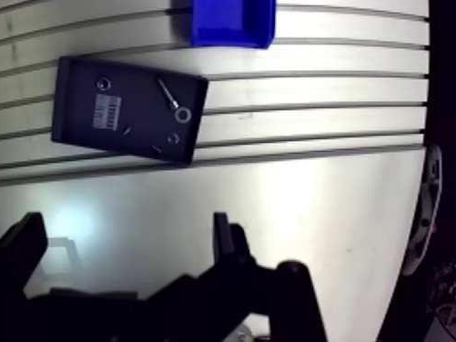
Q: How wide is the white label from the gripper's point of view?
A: Around 3.8 cm.
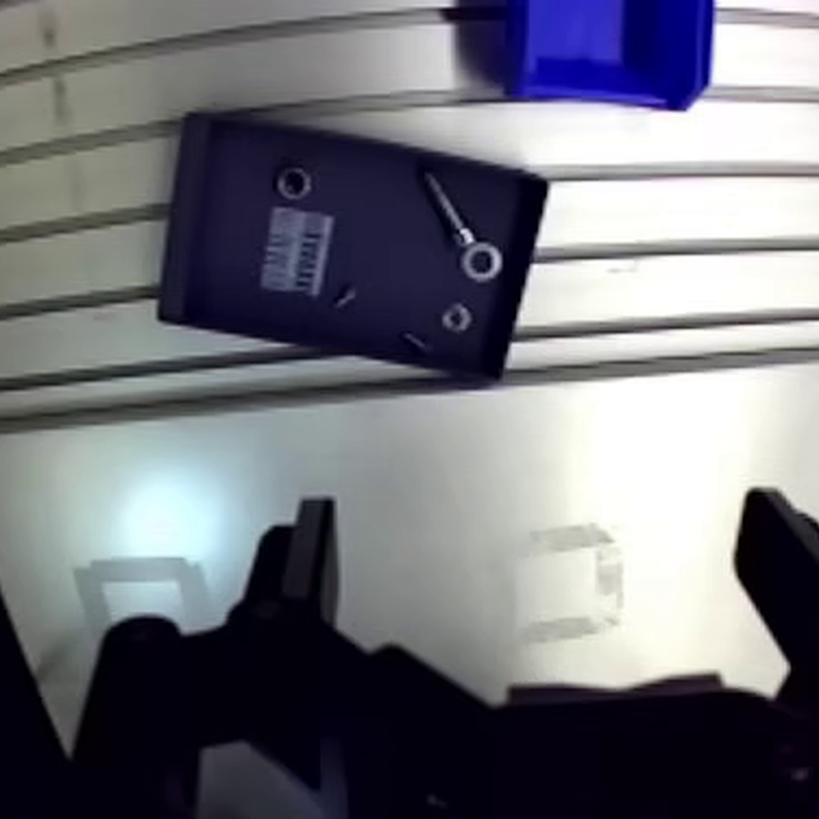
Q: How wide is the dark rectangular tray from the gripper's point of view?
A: Around 12.6 cm.
